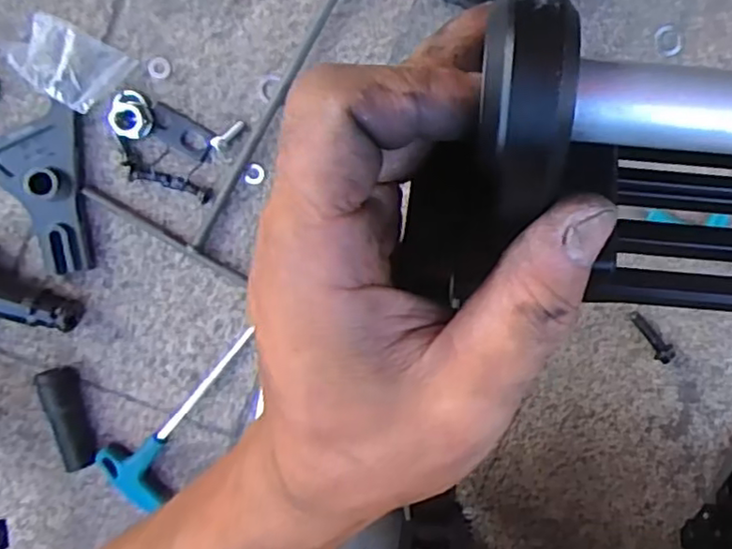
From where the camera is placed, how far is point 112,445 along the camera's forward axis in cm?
55.5

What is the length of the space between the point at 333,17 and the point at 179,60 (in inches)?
4.75

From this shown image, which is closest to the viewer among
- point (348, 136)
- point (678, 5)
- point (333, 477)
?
point (348, 136)

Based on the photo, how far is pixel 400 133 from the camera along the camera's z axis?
139mm

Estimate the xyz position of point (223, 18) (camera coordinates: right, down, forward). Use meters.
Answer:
(-0.103, -0.196, 0.518)

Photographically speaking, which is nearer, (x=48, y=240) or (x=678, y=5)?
(x=678, y=5)

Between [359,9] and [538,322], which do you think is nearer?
[538,322]

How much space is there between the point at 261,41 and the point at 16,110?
0.186 m

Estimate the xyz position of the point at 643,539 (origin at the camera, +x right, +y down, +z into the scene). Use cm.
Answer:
(23.4, 22.3, 52.3)

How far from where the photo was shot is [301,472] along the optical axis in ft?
0.546

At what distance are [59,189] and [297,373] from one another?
43.6cm

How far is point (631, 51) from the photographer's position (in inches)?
18.80

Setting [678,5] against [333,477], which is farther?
[678,5]

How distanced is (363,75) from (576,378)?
43.9 cm

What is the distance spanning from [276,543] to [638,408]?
41.6cm

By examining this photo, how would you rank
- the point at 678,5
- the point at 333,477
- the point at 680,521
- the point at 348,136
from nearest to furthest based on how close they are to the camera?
the point at 348,136 < the point at 333,477 < the point at 678,5 < the point at 680,521

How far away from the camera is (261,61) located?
20.44 inches

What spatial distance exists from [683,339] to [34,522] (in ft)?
1.743

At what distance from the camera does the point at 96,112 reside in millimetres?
516

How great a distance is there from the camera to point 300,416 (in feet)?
0.514

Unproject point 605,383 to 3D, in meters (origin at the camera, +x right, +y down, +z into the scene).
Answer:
(0.199, 0.091, 0.517)

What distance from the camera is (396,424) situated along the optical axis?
152 millimetres

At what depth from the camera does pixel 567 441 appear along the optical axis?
522 mm
